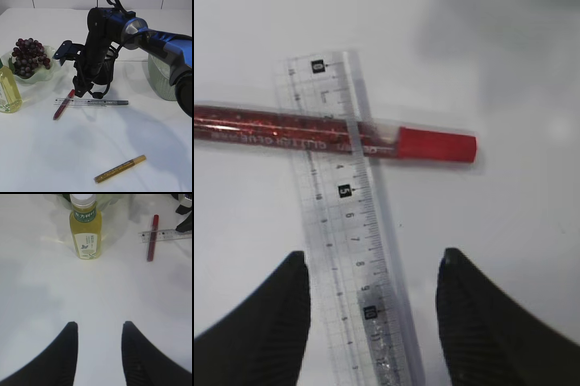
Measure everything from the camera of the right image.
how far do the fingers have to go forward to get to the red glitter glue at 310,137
The red glitter glue at 310,137 lies ahead of the gripper tips, along the gripper axis, by 2.1in.
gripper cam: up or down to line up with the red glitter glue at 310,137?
Seen from the hand camera, aiming at the red glitter glue at 310,137 calls for a shift up.
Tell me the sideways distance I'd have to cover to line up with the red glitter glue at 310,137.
The lateral shift required before the jaws line up with the red glitter glue at 310,137 is 0.9in left.
